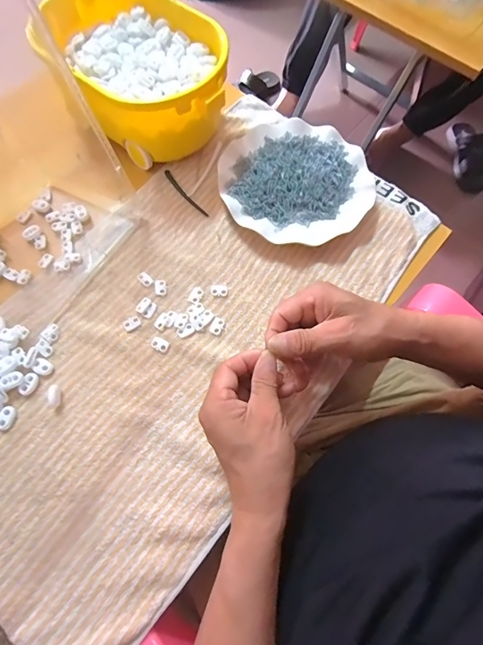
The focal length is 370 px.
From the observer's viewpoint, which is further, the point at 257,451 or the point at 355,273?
the point at 355,273

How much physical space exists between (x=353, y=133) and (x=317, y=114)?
145 millimetres

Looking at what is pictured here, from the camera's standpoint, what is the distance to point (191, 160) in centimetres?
47.6

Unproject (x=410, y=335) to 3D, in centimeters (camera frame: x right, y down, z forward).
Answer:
(14.0, 1.1, 30.4)

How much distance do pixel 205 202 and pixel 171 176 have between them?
2.34 inches

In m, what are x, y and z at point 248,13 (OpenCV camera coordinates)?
(0.026, -1.235, 1.460)

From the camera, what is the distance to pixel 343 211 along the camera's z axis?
43.7cm

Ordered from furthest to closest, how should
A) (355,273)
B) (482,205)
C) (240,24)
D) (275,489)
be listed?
(240,24)
(482,205)
(355,273)
(275,489)

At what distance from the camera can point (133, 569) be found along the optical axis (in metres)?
0.316

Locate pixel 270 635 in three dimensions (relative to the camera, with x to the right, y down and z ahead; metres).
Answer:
(0.020, 0.220, 0.258)

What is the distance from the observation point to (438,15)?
59.8 centimetres

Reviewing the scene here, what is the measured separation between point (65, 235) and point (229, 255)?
0.639 feet

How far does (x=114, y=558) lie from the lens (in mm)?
319

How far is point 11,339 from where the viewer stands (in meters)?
0.376

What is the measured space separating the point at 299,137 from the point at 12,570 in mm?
550

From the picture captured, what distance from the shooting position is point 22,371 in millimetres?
370

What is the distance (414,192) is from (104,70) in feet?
3.458

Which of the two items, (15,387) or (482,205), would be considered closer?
(15,387)

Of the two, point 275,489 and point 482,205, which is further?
point 482,205

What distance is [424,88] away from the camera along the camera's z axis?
101.6 centimetres

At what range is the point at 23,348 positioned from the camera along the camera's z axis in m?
0.381

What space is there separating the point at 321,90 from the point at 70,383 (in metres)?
1.304

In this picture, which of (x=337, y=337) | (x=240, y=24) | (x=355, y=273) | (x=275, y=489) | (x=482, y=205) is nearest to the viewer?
(x=275, y=489)
